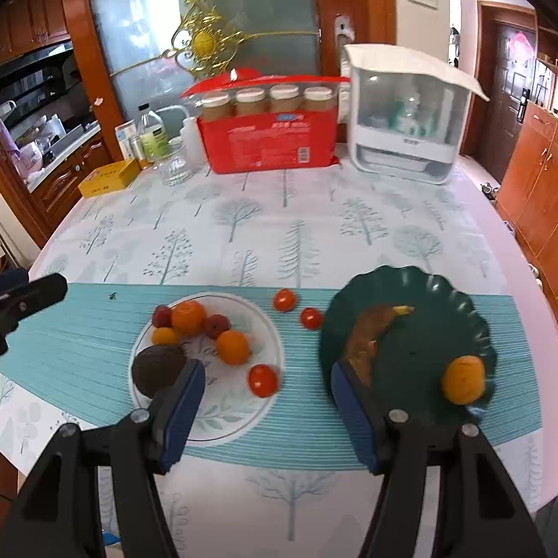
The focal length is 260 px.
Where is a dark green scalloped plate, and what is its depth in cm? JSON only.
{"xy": [444, 328], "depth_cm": 28.4}
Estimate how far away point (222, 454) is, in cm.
24.1
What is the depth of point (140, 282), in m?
0.390
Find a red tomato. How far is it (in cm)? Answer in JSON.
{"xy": [263, 380], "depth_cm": 26.3}
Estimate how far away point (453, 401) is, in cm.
21.6
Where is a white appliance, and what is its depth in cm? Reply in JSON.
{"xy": [408, 99], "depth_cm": 36.0}
